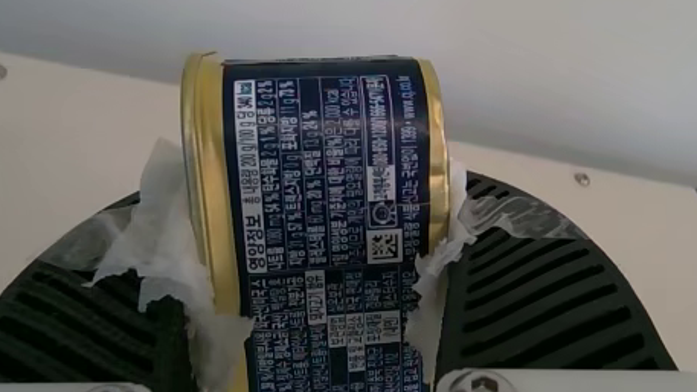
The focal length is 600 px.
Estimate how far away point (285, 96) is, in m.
0.104
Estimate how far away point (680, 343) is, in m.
0.407
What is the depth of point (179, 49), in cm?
41.4
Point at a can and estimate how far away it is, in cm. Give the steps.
Pixel: (317, 156)
Opposite edges: (211, 272), (433, 247)
Size in pixels = √((433 - 211)² + (272 - 247)²) = 223 px
Physical size ≈ 4.0 cm
Distance = focal length · physical size / size in pixels = 600 · 4.0 / 223 = 10.8 cm
